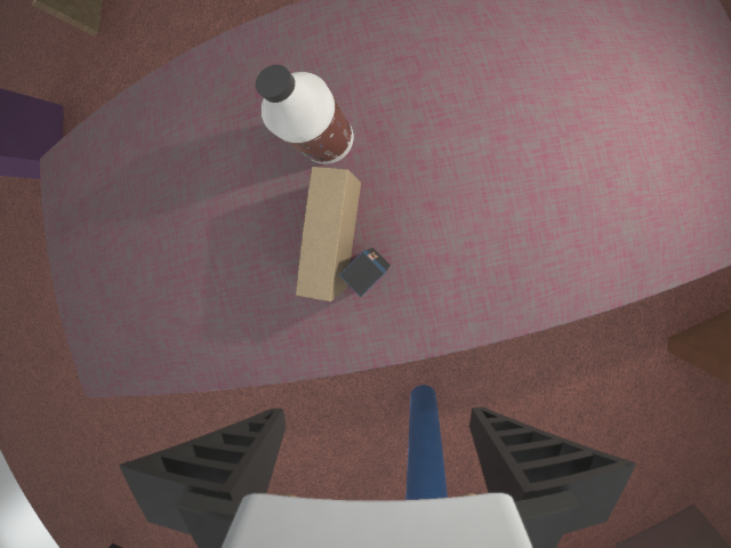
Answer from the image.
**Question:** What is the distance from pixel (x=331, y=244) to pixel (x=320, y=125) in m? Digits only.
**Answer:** 0.117

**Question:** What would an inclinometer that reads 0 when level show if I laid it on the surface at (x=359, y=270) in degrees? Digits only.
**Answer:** 0

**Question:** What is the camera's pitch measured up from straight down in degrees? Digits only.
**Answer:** 10

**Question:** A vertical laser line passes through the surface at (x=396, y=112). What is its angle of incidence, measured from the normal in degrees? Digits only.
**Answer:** 0

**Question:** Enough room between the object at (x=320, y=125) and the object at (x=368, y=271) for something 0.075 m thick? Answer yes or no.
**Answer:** Yes.

